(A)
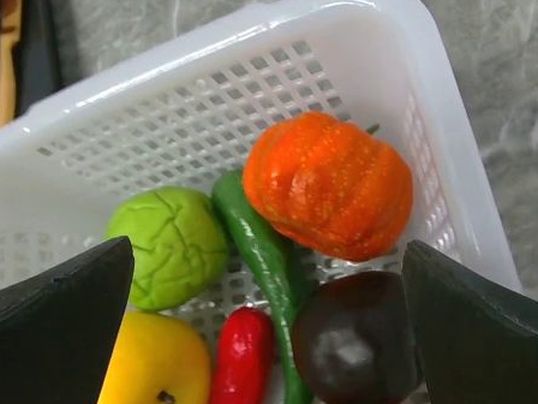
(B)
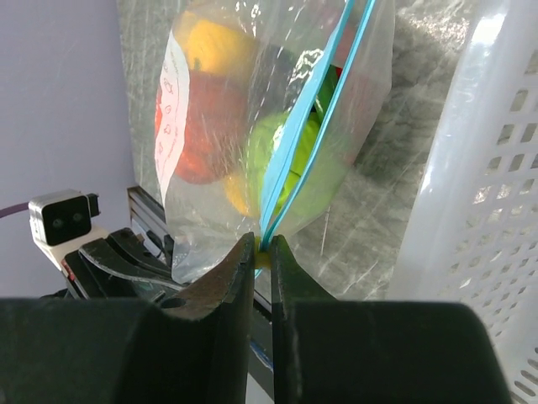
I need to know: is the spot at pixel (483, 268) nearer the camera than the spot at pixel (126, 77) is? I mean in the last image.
yes
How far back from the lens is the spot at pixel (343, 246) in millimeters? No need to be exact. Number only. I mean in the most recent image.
286
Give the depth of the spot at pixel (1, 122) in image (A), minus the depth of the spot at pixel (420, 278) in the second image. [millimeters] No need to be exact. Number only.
296
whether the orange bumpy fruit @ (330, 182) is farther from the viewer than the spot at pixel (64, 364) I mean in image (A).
yes
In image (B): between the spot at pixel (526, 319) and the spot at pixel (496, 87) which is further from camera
spot at pixel (526, 319)
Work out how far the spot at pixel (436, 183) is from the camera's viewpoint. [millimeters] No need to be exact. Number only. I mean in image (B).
107
